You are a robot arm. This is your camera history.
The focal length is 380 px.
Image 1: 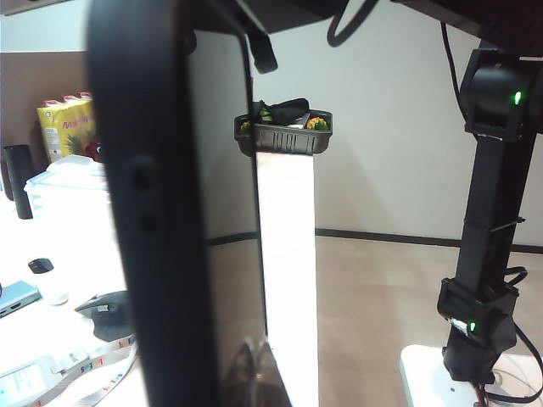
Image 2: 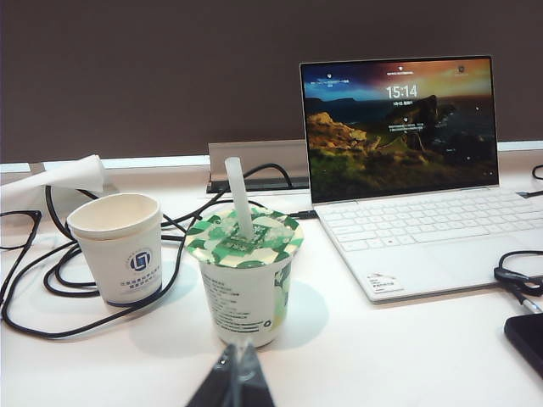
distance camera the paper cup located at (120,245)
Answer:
0.32 m
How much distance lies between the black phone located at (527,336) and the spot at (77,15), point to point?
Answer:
0.71 m
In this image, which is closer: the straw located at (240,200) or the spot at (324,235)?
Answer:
The straw located at (240,200)
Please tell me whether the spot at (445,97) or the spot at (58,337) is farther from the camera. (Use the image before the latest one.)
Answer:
The spot at (445,97)
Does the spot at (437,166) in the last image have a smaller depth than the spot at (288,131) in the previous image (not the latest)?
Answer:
Yes
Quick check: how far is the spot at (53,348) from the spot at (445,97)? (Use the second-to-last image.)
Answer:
2.07 m
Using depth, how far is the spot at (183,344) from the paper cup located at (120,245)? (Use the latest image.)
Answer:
0.10 m
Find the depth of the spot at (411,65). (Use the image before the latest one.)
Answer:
2.00 m
